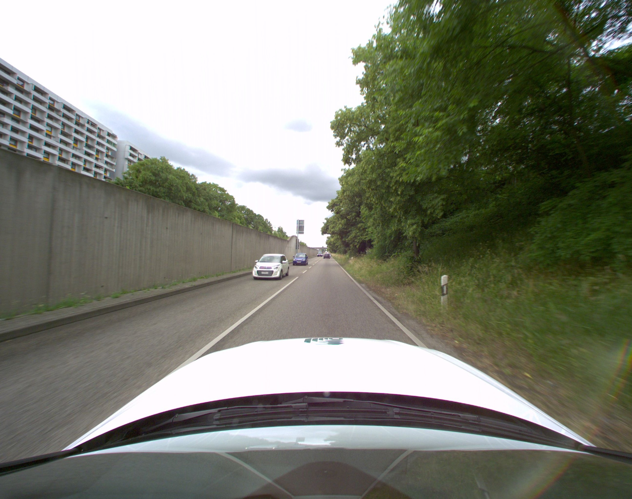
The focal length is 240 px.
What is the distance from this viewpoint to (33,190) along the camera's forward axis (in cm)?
510

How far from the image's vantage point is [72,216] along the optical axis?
5.91 m

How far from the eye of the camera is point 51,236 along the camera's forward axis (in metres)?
5.46

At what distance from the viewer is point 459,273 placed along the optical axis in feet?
24.3

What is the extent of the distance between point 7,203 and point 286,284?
8.50 m

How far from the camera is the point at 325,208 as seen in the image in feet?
103

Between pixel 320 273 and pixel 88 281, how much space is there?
13572 mm

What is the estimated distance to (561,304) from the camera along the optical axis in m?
3.41

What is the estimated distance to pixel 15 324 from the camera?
4.17m

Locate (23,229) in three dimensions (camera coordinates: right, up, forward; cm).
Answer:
(-624, 38, 496)

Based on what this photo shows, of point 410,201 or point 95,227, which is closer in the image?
point 95,227

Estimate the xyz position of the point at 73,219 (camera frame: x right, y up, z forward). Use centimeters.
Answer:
(-619, 70, 591)

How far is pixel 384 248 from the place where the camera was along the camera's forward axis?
17.2 m

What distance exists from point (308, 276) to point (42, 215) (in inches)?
483

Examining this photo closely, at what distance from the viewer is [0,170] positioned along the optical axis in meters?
4.56

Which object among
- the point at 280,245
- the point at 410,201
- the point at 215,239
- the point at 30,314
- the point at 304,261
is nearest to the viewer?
the point at 30,314

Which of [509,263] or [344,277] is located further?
[344,277]

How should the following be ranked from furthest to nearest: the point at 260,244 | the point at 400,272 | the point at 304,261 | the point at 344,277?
the point at 304,261, the point at 260,244, the point at 344,277, the point at 400,272

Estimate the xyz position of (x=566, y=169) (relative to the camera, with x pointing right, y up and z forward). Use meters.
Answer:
(10.52, 3.31, 10.13)

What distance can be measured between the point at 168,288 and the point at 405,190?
923cm

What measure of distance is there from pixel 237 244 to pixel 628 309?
16.8 m

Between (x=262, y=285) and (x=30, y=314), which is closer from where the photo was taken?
(x=30, y=314)

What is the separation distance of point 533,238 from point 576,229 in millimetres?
658
